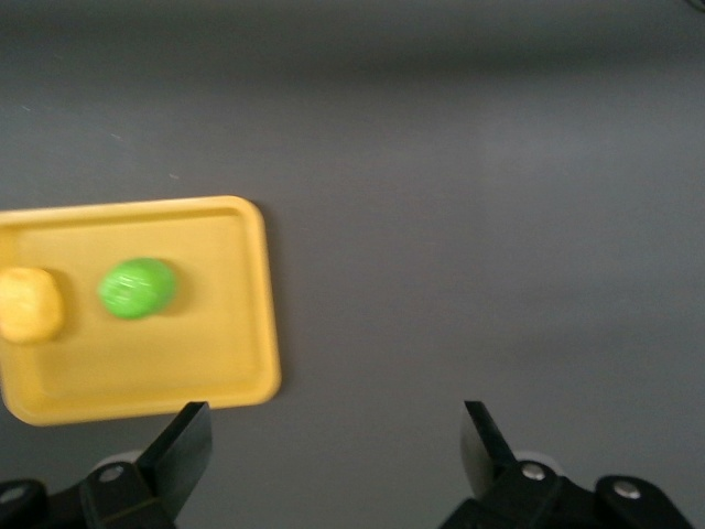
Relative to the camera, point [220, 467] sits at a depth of 58.3 centimetres.
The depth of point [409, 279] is 56.7 centimetres.
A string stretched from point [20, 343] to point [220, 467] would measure 29.4 centimetres.
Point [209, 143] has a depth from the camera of 52.4 centimetres.
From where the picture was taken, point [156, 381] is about 55.9 centimetres away.
